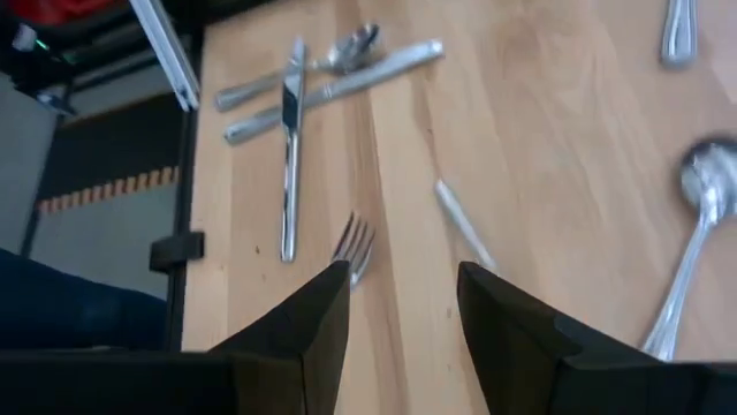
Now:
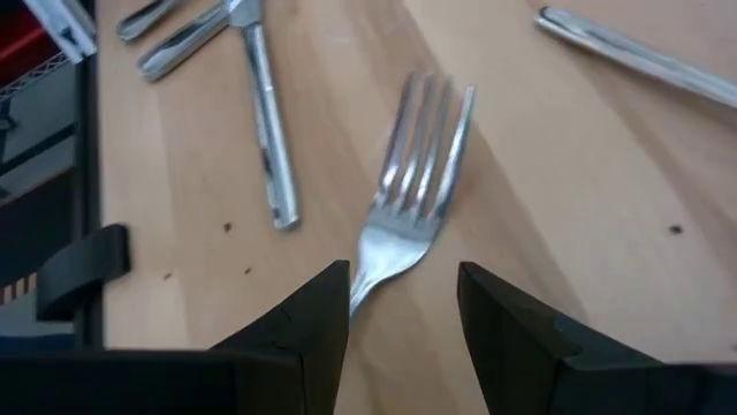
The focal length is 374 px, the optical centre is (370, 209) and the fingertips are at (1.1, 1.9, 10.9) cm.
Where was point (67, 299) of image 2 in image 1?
[167, 265]
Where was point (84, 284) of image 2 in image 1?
[176, 261]
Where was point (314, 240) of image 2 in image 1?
[299, 271]
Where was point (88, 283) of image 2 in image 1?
[178, 260]
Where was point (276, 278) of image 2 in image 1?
[278, 287]
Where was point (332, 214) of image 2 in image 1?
[310, 260]
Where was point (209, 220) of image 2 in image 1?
[248, 244]
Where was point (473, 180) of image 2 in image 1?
[378, 264]
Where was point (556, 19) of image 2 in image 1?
[441, 190]
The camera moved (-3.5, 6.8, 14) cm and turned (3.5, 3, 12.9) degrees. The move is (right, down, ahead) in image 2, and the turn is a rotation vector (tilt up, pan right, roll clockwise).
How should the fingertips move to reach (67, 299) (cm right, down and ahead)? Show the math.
In image 1: (167, 265)
Lens distortion: small
Without the rotation = (167, 265) rotated by (-3.5, -3, -12.9) degrees = (159, 339)
Disparity in x = 159 - 67 = 92 px
Pixels from centre = 159 - 370 = -211 px
Depth = (focal length × move right - pixels from centre × move ahead) / disparity = (374 × (-3.5) - (-211) × 14) / 92 = (-1309 - (-2954)) / 92 = 1645 / 92 = 17.9 cm
Right of the camera ≈ -14.7 cm
Down from the camera ≈ 4.3 cm
From the fingertips = (right, down, depth) - fingertips = (-14.7, 4.3, 17.9) - (1.1, 1.9, 10.9) = (-15.8, 2.4, 7.0) cm
Would the fingertips close on that exact spot? no
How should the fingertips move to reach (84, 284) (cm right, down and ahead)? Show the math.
In image 1: (176, 261)
Lens distortion: small
Without the rotation = (176, 261) rotated by (-3.5, -3, -12.9) degrees = (168, 332)
Disparity in x = 168 - 84 = 84 px
Pixels from centre = 168 - 370 = -202 px
Depth = (focal length × move right - pixels from centre × move ahead) / disparity = (374 × (-3.5) - (-202) × 14) / 84 = (-1309 - (-2828)) / 84 = 1519 / 84 = 18.1 cm
Right of the camera ≈ -14.0 cm
Down from the camera ≈ 3.6 cm
From the fingertips = (right, down, depth) - fingertips = (-14.0, 3.6, 18.1) - (1.1, 1.9, 10.9) = (-15.1, 1.7, 7.2) cm
Would the fingertips close on that exact spot? no
